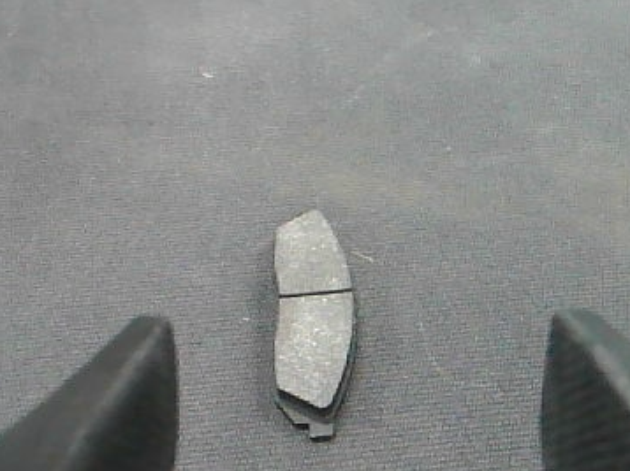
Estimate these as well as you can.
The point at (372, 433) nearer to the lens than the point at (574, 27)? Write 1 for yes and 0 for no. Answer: 1
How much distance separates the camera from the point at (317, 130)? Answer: 463mm.
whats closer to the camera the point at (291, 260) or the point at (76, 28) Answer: The point at (291, 260).
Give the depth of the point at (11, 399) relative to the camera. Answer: 370mm.
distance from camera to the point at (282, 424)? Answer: 358mm.
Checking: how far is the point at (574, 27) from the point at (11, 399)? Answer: 370mm.
